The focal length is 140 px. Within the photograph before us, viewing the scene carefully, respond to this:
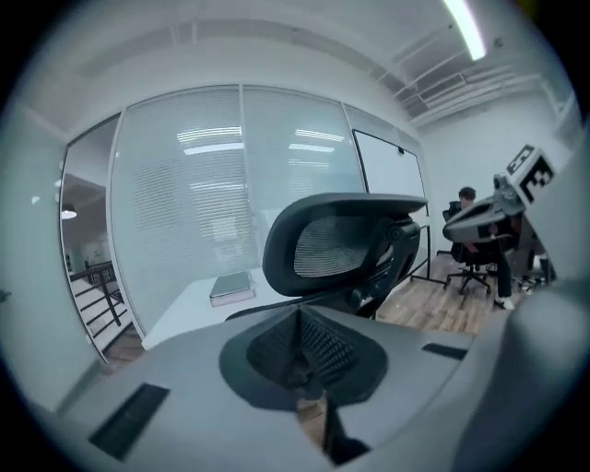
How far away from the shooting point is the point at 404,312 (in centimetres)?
109.8

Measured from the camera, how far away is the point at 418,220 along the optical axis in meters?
1.252

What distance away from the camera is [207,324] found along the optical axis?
33.8cm
